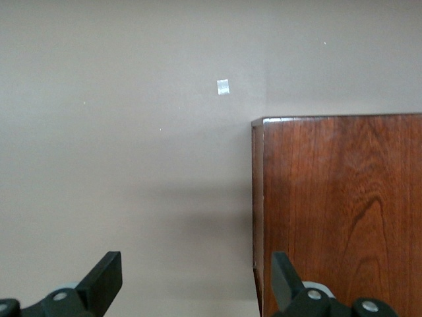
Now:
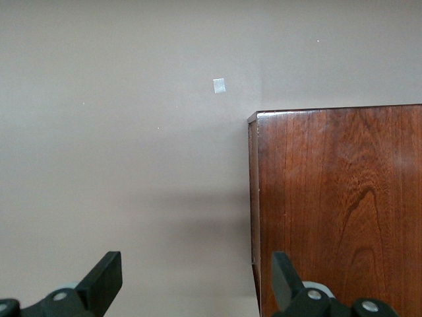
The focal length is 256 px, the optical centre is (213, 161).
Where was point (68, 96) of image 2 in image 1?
[68, 95]
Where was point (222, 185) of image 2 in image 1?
[224, 188]
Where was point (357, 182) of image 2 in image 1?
[363, 191]
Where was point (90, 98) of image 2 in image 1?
[91, 97]
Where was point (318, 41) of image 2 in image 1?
[324, 43]
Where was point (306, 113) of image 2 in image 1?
[314, 120]
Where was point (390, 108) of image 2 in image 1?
[399, 117]
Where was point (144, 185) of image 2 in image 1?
[145, 187]
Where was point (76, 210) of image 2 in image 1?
[76, 211]
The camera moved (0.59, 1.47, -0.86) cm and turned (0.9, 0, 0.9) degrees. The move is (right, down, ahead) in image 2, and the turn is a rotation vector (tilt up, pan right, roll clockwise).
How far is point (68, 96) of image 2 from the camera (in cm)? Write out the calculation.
In image 1: (68, 95)
Lens distortion: small
Corrected for the turn = (68, 95) rotated by (-0.9, 0, -0.9) degrees = (68, 102)
Shift in y = 102 - 96 = 6 px, too small to triangulate
Depth by eye ≈ 58.1 cm
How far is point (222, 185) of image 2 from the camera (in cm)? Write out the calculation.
In image 1: (224, 188)
Lens distortion: small
Corrected for the turn = (224, 188) rotated by (-0.9, 0, -0.9) degrees = (224, 192)
Shift in y = 192 - 185 = 7 px, too small to triangulate
Depth by eye ≈ 58.3 cm
